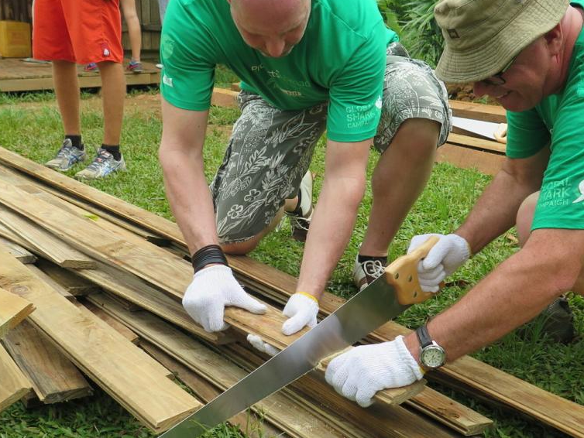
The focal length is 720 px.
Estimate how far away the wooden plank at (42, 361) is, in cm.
247.3
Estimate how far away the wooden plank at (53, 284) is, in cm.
302.9
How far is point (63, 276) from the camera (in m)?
3.117
